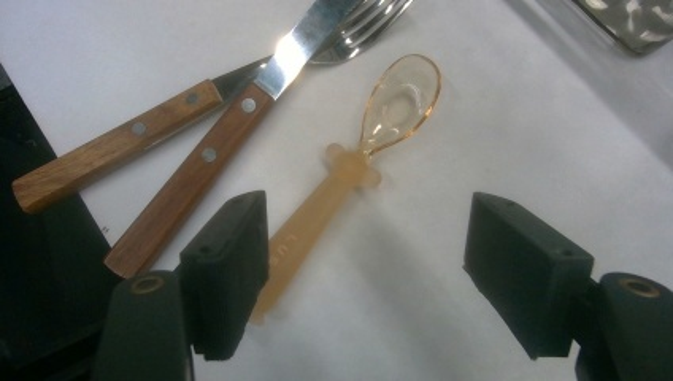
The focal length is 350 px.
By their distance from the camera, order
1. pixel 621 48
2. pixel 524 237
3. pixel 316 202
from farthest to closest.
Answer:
pixel 621 48 → pixel 316 202 → pixel 524 237

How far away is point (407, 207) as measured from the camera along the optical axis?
152mm

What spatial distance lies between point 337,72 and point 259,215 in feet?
0.322

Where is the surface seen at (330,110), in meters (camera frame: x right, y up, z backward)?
(-0.002, 0.037, -0.161)

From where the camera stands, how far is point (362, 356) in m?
0.142

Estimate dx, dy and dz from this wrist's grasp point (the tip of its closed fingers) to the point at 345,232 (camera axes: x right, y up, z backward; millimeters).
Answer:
(-5, -12, -39)

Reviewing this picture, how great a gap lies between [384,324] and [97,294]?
0.126 metres

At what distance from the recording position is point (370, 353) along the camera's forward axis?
0.142 m

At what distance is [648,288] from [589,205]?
10.4 centimetres

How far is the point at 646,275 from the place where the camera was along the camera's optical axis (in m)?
0.144

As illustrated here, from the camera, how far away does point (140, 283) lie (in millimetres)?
66

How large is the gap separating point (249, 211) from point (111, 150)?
0.326 ft

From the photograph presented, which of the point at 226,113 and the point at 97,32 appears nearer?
the point at 226,113

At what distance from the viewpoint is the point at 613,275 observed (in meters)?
0.066

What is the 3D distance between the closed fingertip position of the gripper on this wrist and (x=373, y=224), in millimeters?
41

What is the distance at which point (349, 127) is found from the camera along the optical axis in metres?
0.159

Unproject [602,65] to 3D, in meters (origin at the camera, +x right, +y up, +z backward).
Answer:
(0.126, 0.059, -0.161)

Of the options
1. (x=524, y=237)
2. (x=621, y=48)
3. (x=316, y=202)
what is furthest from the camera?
(x=621, y=48)

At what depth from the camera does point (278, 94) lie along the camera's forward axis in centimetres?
15.4

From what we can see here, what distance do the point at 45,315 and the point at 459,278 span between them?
18.4 cm

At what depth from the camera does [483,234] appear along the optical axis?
8.9 centimetres

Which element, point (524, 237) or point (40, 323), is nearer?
point (524, 237)

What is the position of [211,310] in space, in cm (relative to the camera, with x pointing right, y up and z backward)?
(-2.5, -2.4, -6.9)

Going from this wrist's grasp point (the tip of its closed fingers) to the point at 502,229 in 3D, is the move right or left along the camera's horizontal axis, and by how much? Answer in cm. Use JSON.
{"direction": "right", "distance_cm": 3.0}

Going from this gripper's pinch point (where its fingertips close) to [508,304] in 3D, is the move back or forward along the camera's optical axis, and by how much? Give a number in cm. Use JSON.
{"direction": "back", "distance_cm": 3.3}

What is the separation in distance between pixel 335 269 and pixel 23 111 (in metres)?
0.170

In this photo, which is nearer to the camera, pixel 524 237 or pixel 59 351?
pixel 524 237
